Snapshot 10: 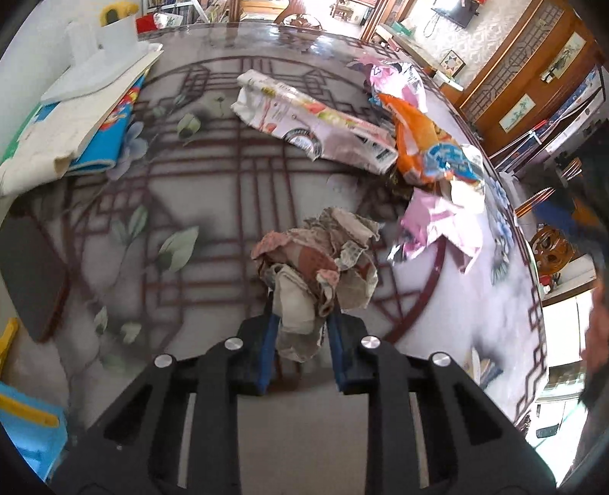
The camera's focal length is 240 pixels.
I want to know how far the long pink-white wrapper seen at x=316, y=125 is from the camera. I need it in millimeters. 184
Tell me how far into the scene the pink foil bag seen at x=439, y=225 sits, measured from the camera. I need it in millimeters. 182
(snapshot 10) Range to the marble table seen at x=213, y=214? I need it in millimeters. 172
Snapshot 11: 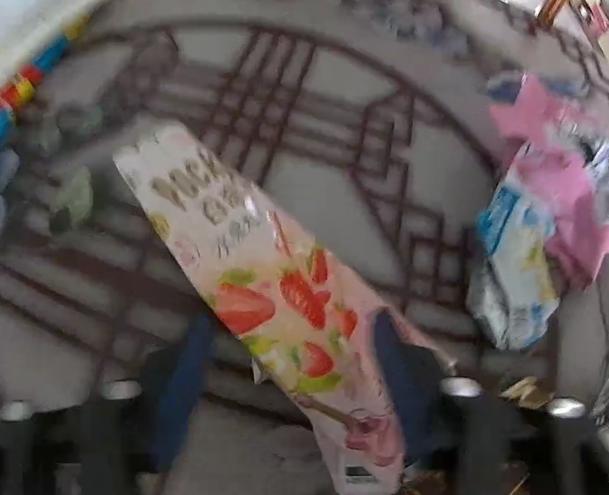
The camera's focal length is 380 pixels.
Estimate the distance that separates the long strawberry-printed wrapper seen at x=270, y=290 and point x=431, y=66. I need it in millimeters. 233
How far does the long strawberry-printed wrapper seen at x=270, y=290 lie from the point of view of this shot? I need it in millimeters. 125
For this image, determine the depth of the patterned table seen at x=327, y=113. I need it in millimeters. 222
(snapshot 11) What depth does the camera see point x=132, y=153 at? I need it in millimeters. 130
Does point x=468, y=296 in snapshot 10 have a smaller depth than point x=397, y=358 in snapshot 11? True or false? False.
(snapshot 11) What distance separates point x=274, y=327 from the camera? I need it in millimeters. 119
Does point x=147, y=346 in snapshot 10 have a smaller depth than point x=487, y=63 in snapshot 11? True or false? True.
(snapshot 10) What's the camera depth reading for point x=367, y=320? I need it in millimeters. 172
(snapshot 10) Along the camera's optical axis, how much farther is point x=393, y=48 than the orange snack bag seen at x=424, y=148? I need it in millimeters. 1936
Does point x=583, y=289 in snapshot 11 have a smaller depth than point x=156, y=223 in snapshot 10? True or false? False.
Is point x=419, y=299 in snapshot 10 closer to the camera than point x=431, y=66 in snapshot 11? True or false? True.
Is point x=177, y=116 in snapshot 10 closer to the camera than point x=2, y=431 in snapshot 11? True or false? False.
